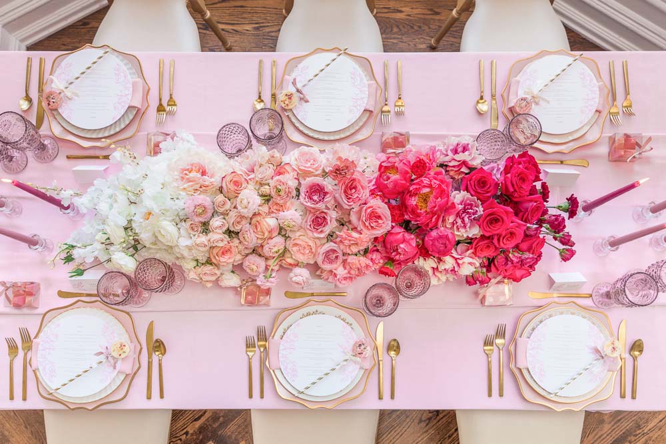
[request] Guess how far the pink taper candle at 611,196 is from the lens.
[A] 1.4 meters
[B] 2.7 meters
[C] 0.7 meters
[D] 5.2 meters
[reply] [A] 1.4 meters
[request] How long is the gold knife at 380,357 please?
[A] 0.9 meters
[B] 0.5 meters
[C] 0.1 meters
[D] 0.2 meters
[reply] [D] 0.2 meters
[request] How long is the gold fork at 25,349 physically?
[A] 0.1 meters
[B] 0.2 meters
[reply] [B] 0.2 meters
